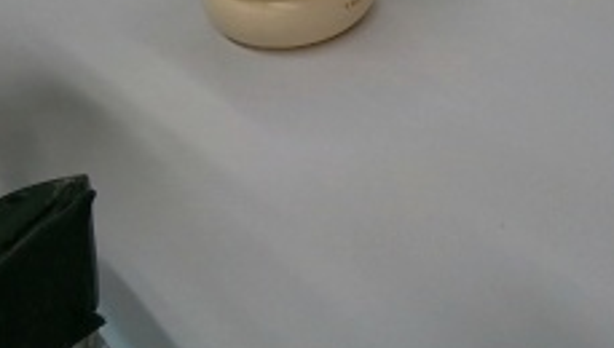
Which one is more in the foreground, the point at (x=92, y=287) or the point at (x=339, y=242)? Answer in a sentence.
Answer: In this photo, of the point at (x=92, y=287) and the point at (x=339, y=242), the one closer to the camera is the point at (x=92, y=287).
Of the point at (x=516, y=132) and the point at (x=258, y=287), which sits deeper in the scene? Answer in a sentence.
Answer: Comparing the point at (x=516, y=132) with the point at (x=258, y=287), the object at greater depth is the point at (x=516, y=132).
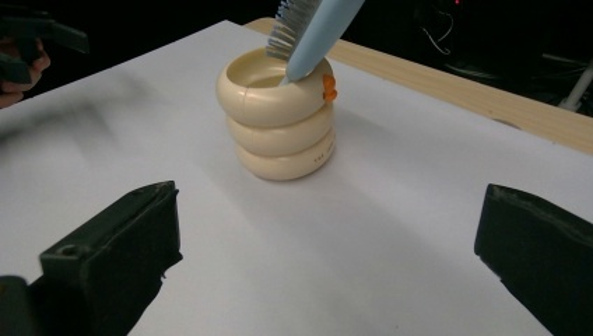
Which one is more in the foreground, the point at (x=458, y=294) or the point at (x=511, y=276)? Answer in a sentence.
Answer: In this photo, of the point at (x=458, y=294) and the point at (x=511, y=276), the one closer to the camera is the point at (x=511, y=276).
Of the point at (x=424, y=213) and the point at (x=389, y=58), which sits deeper in the scene? Answer in a sentence.
Answer: Comparing the point at (x=424, y=213) with the point at (x=389, y=58), the object at greater depth is the point at (x=389, y=58).
